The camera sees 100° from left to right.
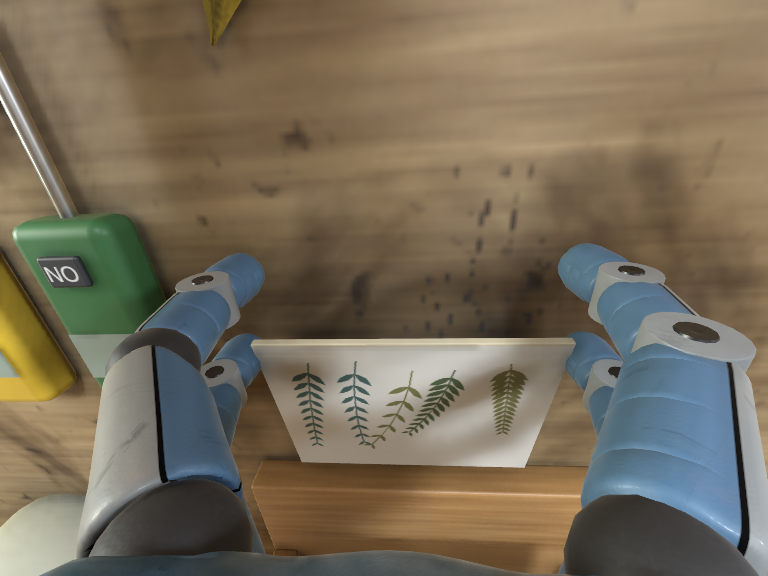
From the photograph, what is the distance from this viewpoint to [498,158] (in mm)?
126

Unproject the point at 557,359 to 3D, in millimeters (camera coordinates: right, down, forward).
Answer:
(69, 28, 128)

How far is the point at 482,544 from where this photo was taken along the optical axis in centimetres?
21.5

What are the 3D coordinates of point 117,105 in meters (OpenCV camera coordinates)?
(-0.104, -0.071, 0.126)

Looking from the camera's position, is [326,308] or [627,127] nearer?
[627,127]

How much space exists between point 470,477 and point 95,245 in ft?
0.745

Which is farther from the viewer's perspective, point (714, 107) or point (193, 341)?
point (714, 107)

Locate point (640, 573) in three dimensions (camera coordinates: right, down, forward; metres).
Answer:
(0.026, 0.029, 0.033)

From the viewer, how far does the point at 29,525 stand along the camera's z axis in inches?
9.12

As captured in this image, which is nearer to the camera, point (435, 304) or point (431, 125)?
point (431, 125)

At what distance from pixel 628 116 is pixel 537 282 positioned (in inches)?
2.76

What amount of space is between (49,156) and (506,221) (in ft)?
0.608

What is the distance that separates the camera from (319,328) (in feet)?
0.552

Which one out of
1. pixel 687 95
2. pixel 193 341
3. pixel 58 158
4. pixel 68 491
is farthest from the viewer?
pixel 68 491

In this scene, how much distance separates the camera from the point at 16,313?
161mm

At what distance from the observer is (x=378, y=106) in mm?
121

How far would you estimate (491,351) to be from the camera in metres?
0.128

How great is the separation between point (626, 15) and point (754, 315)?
0.474 feet

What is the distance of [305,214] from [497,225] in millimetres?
83

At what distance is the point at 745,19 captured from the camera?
0.340 feet

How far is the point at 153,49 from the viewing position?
4.61 inches

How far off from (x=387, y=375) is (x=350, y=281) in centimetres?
4.7

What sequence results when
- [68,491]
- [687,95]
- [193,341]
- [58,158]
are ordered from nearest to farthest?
[193,341]
[687,95]
[58,158]
[68,491]
